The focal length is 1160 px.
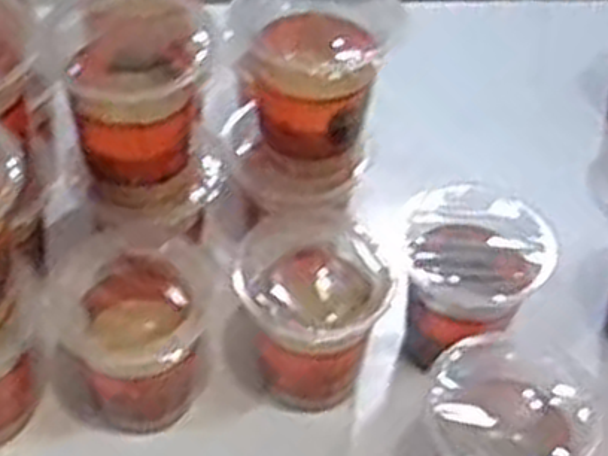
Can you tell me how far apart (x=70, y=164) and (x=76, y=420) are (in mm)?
150

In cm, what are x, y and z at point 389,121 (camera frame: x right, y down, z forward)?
(6.2, -7.7, 84.3)

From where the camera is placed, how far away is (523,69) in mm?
869

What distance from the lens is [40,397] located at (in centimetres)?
68.6

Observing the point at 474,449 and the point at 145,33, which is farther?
the point at 145,33

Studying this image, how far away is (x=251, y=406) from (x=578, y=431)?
0.669 ft

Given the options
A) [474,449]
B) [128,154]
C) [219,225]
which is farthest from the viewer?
[219,225]

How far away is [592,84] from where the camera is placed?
0.870 metres

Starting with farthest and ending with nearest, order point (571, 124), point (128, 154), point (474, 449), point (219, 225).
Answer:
point (571, 124) → point (219, 225) → point (128, 154) → point (474, 449)

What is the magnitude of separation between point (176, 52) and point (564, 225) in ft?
1.065

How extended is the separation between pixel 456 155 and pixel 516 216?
18.3 cm

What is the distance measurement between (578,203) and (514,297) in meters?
0.204

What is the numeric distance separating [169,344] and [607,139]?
407 mm

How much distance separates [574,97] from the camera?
2.847ft

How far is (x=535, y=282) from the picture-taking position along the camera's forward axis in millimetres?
651

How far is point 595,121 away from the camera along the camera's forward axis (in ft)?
2.822

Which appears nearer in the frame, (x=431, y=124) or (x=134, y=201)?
(x=134, y=201)

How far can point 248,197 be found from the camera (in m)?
0.711

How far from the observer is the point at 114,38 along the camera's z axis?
680 mm

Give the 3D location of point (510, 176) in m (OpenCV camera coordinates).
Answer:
(0.150, -0.037, 0.844)

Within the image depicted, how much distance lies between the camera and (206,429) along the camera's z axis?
68.5 centimetres

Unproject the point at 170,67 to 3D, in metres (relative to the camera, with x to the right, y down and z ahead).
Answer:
(-0.075, -0.090, 0.659)

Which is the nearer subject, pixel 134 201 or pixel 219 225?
pixel 134 201
